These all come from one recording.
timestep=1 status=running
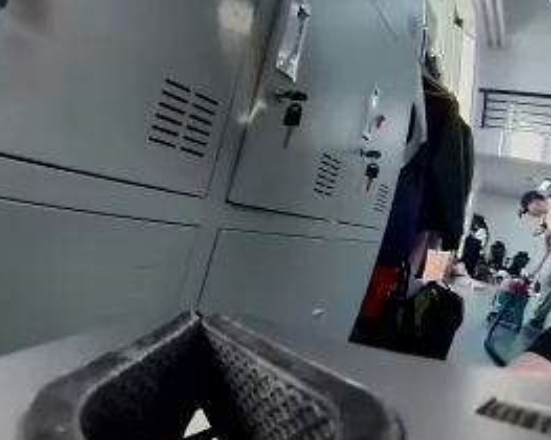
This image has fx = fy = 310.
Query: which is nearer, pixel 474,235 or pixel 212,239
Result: pixel 212,239
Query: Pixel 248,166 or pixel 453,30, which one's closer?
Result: pixel 248,166
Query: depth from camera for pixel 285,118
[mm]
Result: about 345 mm
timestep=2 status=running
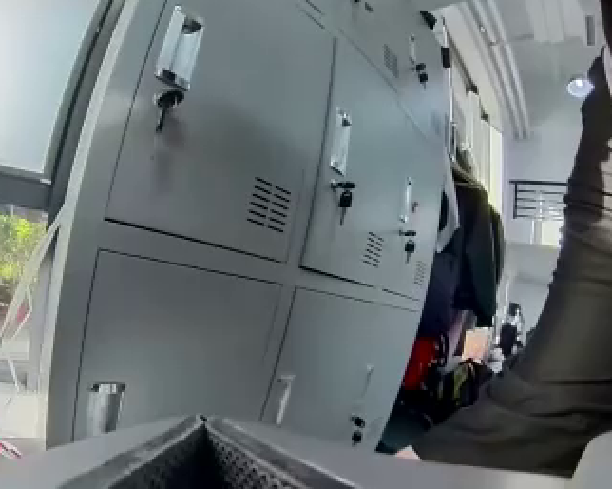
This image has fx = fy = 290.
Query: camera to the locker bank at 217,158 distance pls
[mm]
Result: about 325 mm
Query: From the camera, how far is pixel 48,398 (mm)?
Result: about 185 mm
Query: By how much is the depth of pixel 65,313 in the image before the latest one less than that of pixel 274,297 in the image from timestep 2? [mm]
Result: 171 mm
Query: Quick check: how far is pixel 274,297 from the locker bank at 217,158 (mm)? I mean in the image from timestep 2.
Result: about 205 mm
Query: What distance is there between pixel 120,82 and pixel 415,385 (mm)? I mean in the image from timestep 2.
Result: about 1444 mm
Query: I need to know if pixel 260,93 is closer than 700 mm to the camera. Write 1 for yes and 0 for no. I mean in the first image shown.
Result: 1
